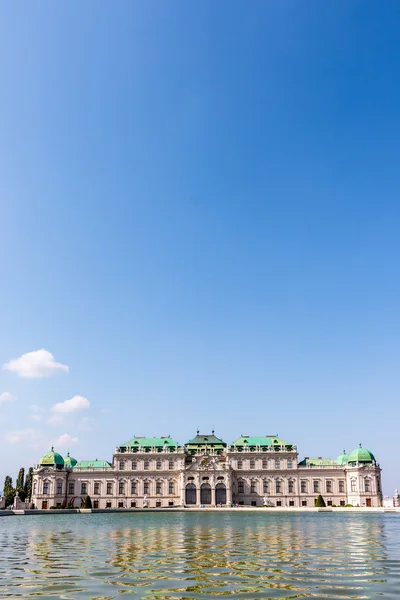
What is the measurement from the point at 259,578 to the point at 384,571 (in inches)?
197

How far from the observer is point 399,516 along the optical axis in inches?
3120

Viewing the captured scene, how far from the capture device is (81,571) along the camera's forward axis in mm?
20656

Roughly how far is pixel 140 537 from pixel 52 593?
22815 millimetres

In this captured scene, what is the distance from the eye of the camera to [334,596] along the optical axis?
15.5 m

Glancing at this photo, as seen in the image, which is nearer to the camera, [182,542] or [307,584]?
[307,584]

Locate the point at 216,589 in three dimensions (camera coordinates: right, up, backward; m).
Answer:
(0.47, -8.30, -16.66)

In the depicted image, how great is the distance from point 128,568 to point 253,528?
28606mm

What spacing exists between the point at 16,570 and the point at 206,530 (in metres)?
25.9

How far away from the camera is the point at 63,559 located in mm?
24688

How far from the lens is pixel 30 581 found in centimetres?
1847

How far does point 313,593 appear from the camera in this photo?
1584cm

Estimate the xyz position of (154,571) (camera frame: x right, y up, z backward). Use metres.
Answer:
(-1.59, -9.51, -20.34)

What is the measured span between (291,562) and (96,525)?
40601 millimetres

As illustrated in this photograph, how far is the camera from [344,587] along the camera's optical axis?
16828mm

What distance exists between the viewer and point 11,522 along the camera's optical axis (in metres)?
68.0

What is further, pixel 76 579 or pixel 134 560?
pixel 134 560

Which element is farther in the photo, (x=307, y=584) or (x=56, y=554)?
(x=56, y=554)

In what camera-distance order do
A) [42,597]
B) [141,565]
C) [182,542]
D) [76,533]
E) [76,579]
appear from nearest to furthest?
[42,597] < [76,579] < [141,565] < [182,542] < [76,533]

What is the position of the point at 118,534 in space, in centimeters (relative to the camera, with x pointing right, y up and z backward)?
(-588, -1691, -4191)

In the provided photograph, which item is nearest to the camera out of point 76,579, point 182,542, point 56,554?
point 76,579

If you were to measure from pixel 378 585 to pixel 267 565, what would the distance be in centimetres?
527

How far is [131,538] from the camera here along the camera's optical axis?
122ft
